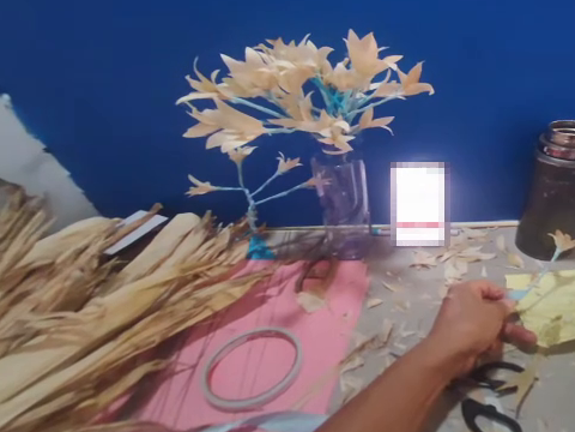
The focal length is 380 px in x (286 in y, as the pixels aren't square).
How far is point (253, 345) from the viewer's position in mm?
481

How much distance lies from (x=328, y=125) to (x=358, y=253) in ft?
0.98

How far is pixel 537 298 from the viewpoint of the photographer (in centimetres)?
41.6

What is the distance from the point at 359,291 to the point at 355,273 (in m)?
0.04

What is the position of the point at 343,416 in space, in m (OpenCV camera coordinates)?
(0.045, 0.189, 0.324)

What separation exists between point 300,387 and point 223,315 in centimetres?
14.7

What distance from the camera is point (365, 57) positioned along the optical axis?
0.982 feet

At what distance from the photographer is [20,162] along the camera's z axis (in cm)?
58.1

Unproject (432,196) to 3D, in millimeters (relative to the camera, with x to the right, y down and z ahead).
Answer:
(195, -28, 522)

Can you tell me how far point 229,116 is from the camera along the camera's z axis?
31.2 cm

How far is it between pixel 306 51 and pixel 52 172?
0.41 metres

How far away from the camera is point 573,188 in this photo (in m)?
0.37

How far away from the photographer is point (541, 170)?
37.5 centimetres

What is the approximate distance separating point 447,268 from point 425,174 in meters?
0.17

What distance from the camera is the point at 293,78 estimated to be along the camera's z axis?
1.073ft

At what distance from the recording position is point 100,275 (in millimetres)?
558

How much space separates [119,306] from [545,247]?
0.47 m

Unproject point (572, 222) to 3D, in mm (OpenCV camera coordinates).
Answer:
(348, 26, 412)
